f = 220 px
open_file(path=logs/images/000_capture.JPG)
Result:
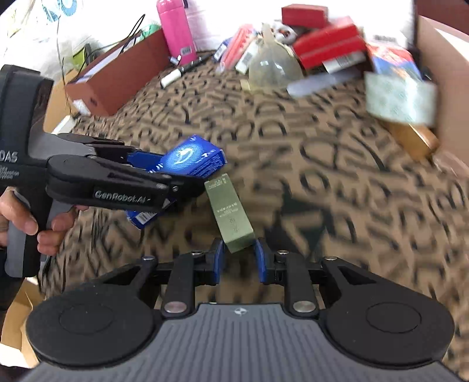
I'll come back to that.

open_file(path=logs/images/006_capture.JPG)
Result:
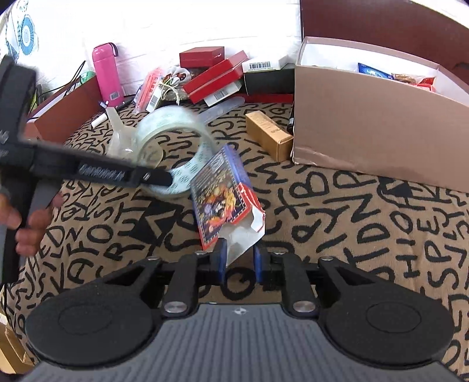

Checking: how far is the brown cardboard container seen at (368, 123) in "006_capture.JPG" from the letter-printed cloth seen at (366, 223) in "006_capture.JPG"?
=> 0.099m.
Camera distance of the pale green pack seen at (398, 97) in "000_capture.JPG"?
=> 0.159m.
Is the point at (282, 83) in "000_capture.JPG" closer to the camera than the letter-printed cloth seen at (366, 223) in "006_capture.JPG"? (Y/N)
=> N.
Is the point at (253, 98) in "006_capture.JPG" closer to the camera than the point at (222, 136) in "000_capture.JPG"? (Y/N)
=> N.
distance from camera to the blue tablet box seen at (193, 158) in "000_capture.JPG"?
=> 0.206m.
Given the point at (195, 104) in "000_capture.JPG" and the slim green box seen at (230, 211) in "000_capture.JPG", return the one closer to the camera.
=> The slim green box seen at (230, 211) in "000_capture.JPG".
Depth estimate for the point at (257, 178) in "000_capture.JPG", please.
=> 0.207m.
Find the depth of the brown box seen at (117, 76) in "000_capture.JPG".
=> 0.370m.
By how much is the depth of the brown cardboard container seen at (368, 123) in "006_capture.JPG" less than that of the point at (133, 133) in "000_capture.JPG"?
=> 0.134m.
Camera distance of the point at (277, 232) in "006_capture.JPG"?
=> 0.194m.
